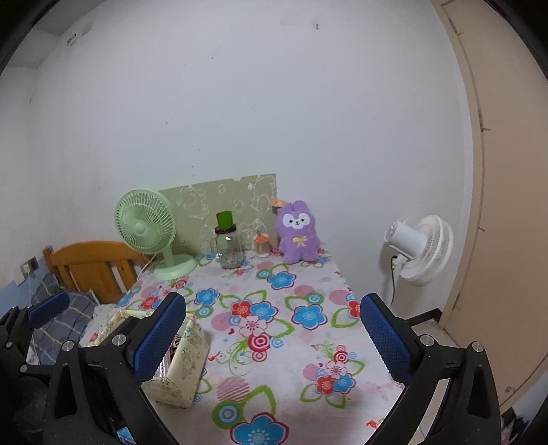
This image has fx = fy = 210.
Q1. Would choosing the purple plush bunny @ (295, 224) be an error if the request was for whichever of the purple plush bunny @ (295, 224) and the white fan @ (425, 246) is further left in the image?
A1. No

Q2. If someone pokes the left side of the white fan @ (425, 246) from the camera's perspective, does it slide farther or closer with respect to the purple plush bunny @ (295, 224)?
A2. Farther

